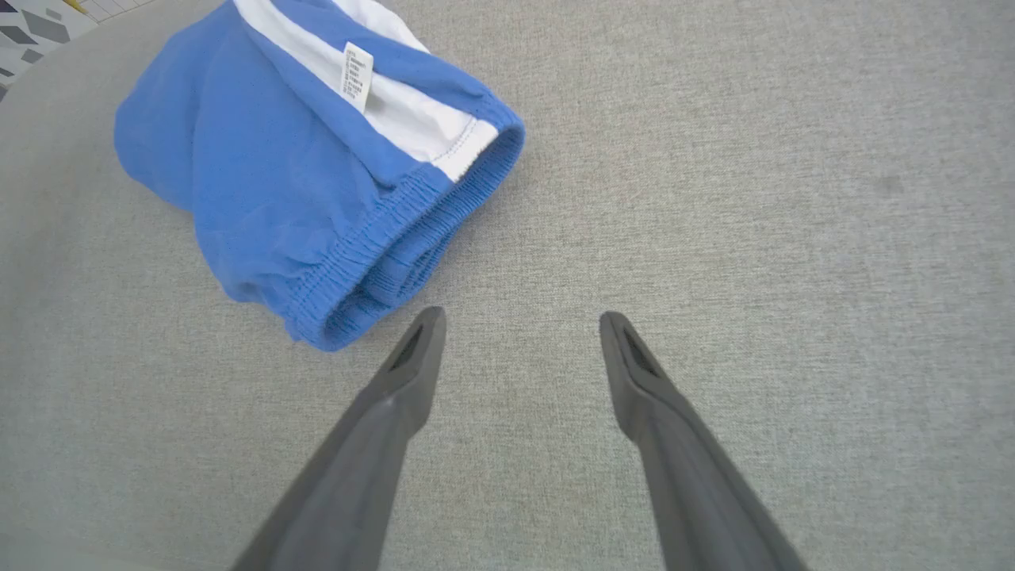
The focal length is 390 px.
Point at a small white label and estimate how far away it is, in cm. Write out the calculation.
Position in the image: (358, 72)
Endpoints: (353, 104), (359, 48)
Size in pixels = √((359 - 353)² + (104 - 48)²) = 56 px
True size ≈ 2.7 cm
Distance from the camera = focal length × true size / size in pixels = 390 × 2.7 / 56 = 18.8 cm
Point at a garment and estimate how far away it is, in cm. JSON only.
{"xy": [329, 191], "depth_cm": 16.6}
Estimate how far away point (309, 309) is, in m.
0.145
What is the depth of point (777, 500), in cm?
14.2
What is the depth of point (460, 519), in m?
0.170
